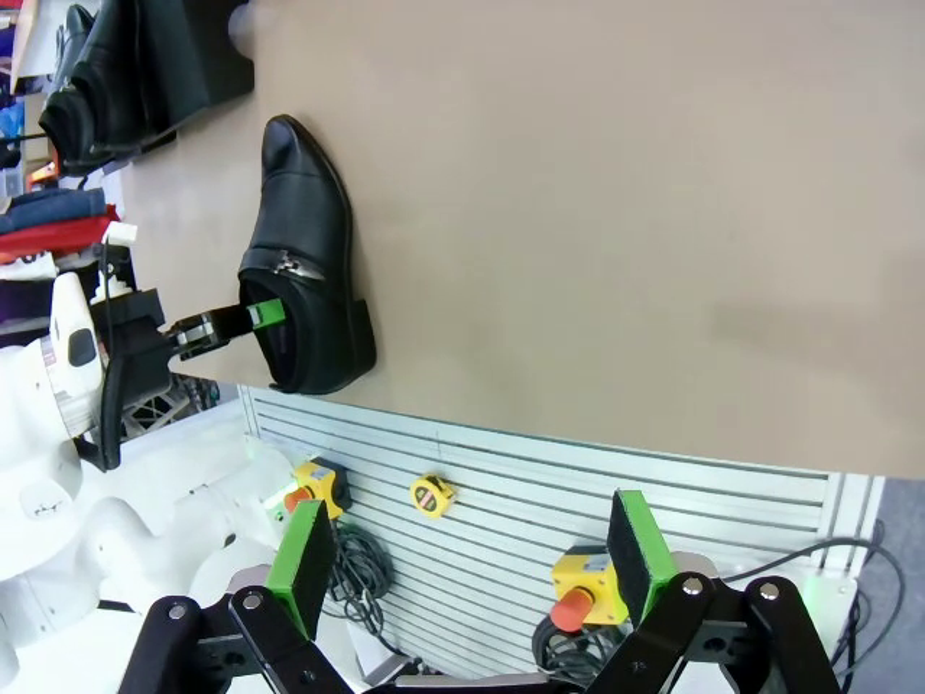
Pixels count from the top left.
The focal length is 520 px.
Question: Sweeping upward from the bottom border of the picture, would the yellow tape measure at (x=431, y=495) be reached after the black shoe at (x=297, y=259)?
Options: no | yes
Answer: no

Question: Which way must the camera pan, left or right, for the black shoe to leave the frame without ever passing the middle?
Options: left | right
Answer: right

Question: Trimming the image from the bottom edge upward, which of the black shoe or the yellow tape measure stays visible longer?
Options: the yellow tape measure | the black shoe
Answer: the black shoe

